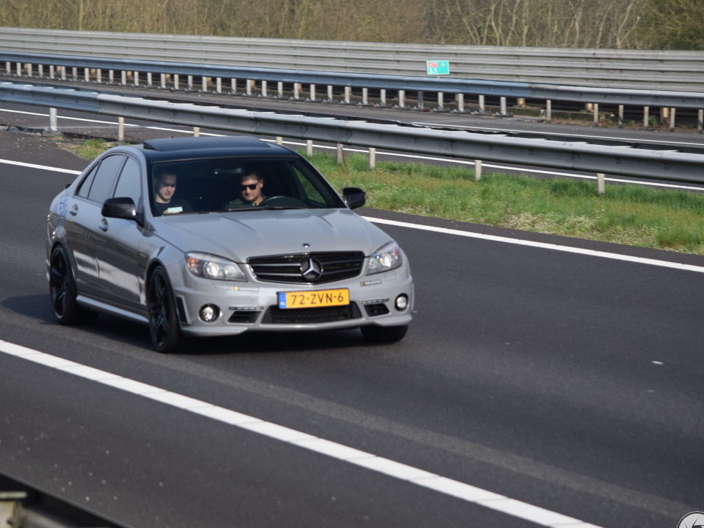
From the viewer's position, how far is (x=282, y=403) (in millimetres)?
14241

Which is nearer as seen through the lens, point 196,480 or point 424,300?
point 196,480

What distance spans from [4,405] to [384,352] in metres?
3.77

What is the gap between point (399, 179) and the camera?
127 ft

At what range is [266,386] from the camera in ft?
49.7

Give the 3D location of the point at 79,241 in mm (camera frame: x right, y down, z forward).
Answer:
(-2191, -179, 19543)

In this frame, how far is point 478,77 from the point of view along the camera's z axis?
229 feet

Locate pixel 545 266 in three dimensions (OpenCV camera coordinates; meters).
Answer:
(1.97, 0.03, 24.75)

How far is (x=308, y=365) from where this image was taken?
1637 cm

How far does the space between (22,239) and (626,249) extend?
7145 millimetres

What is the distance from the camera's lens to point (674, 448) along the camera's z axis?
12.6 meters

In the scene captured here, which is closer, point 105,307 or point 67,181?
point 105,307

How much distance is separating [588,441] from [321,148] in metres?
36.2

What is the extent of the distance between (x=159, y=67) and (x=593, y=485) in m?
68.2

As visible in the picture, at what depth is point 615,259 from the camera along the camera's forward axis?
83.4ft

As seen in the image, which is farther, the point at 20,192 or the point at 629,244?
the point at 20,192

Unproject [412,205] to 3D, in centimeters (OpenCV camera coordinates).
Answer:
(84, -81, 3351)

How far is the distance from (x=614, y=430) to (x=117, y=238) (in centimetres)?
610

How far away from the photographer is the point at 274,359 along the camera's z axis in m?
16.8

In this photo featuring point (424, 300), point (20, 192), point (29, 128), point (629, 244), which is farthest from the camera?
point (29, 128)

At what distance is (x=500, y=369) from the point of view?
1623 centimetres

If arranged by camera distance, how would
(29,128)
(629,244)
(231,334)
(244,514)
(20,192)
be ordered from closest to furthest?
(244,514)
(231,334)
(629,244)
(20,192)
(29,128)

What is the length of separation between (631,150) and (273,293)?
1588 cm
